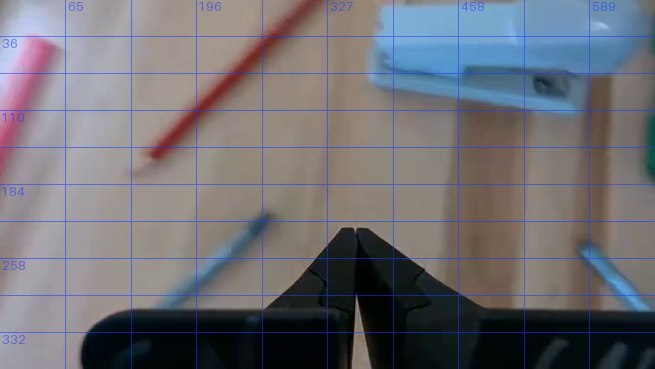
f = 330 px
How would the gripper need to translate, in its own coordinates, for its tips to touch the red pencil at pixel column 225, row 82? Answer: Move 7.3 cm left, 4.7 cm up and 11.1 cm forward.
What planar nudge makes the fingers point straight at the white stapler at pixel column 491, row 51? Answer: 6.6 cm right and 6.2 cm up in the gripper's frame.
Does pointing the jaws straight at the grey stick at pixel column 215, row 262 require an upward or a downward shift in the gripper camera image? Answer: Shift down, then it points at the grey stick at pixel column 215, row 262.
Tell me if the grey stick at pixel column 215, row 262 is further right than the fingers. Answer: no
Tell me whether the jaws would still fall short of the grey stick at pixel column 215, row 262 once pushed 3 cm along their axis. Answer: yes
